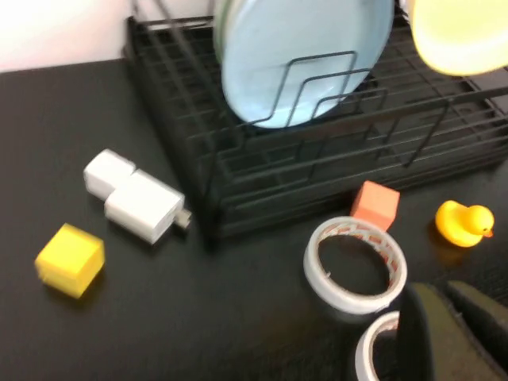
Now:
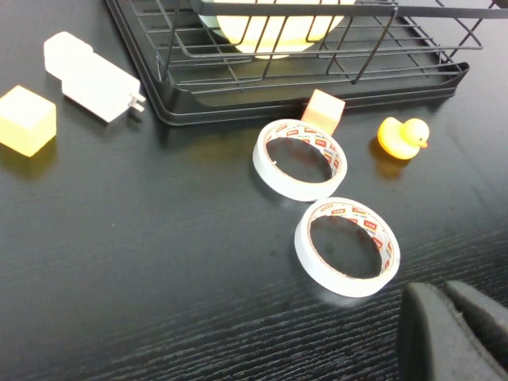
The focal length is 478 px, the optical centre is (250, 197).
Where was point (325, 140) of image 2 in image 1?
[379, 237]
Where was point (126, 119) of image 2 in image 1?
[172, 236]
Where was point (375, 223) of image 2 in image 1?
hidden
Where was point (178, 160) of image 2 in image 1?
[228, 280]
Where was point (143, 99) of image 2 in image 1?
[188, 215]
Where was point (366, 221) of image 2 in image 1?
hidden
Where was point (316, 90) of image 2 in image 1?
[366, 182]
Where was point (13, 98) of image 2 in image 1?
[60, 243]
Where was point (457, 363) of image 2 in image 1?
on the gripper
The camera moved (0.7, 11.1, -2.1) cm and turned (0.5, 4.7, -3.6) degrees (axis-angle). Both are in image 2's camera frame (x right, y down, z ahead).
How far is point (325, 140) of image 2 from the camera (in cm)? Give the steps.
Match in image 1: (379, 237)
Lens distortion: small
With the camera's turn undone = (379, 237) rotated by (-0.5, -4.7, 3.6) degrees = (335, 247)
Disparity in y = 247 - 140 = 107 px
Pixels from centre = 247 - 197 = 50 px
Depth = (focal length × move down - pixels from centre × move ahead) / disparity = (478 × 11.1 - 50 × (-2.1)) / 107 = (5305.8 - (-105)) / 107 = 5410.8 / 107 = 50.6 cm
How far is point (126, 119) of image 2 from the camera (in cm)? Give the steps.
Match in image 1: (172, 236)
Lens distortion: small
With the camera's turn undone = (172, 236) rotated by (-0.5, -4.7, 3.6) degrees = (129, 235)
Disparity in y = 235 - 119 = 116 px
Pixels from centre = 235 - 197 = 38 px
Depth = (focal length × move down - pixels from centre × move ahead) / disparity = (478 × 11.1 - 38 × (-2.1)) / 116 = (5305.8 - (-79.8)) / 116 = 5385.6 / 116 = 46.4 cm
